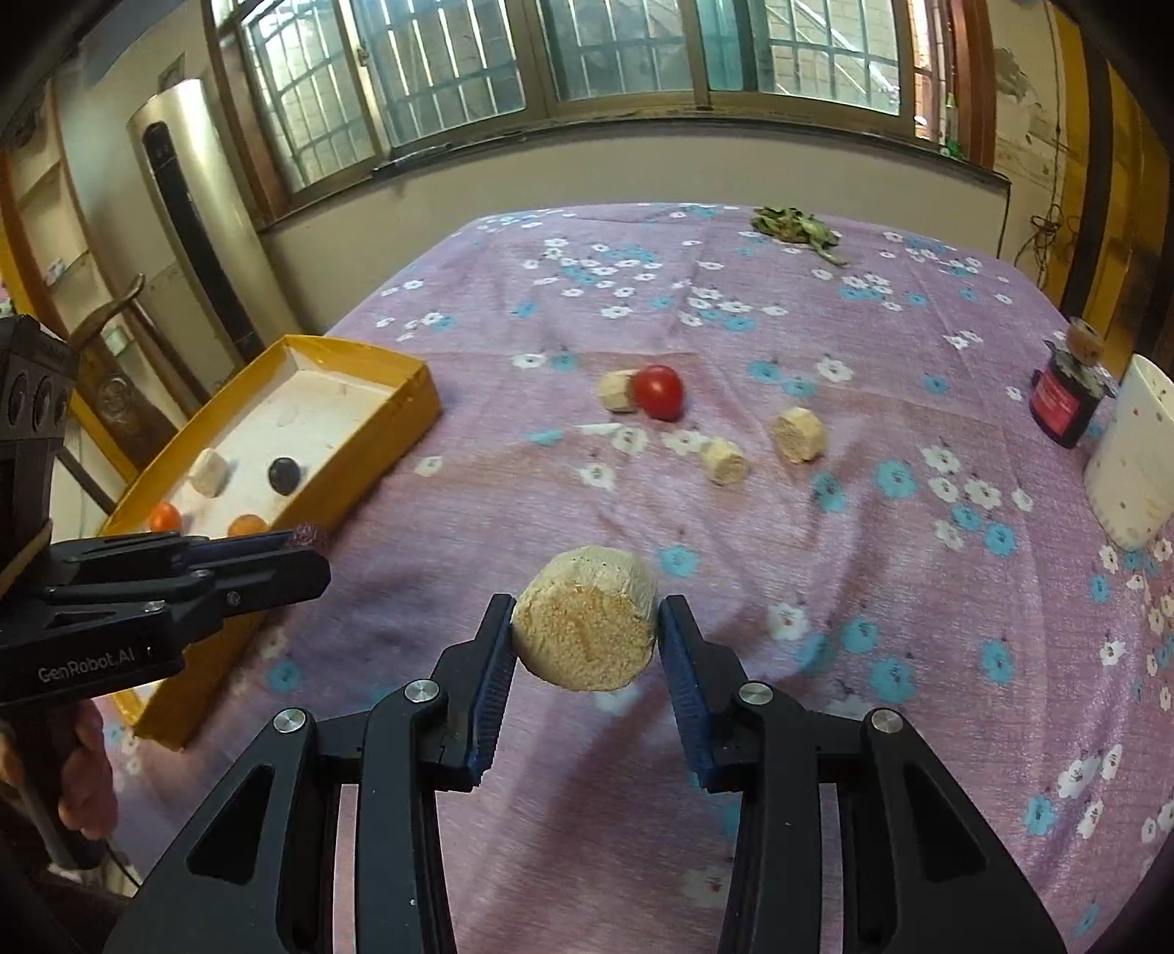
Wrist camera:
Operator: For grasp planning: is the width of the red tomato near (658,389) less than 60 millimetres?
A. Yes B. No
Robot: A
Operator: From the viewpoint of the camera, is the purple flowered cloth near (935,571) to the right or left of the red tomato near (658,389)?
A. right B. left
Robot: A
Operator: does moving the purple flowered cloth near (935,571) to the red tomato near (658,389) mean bringing it closer to the camera or farther from the camera?
A. farther B. closer
Robot: A
Operator: For the purple flowered cloth near (935,571) to reach the red tomato near (658,389), which vertical direction in the image does it need to move?
A. up B. down
Robot: A
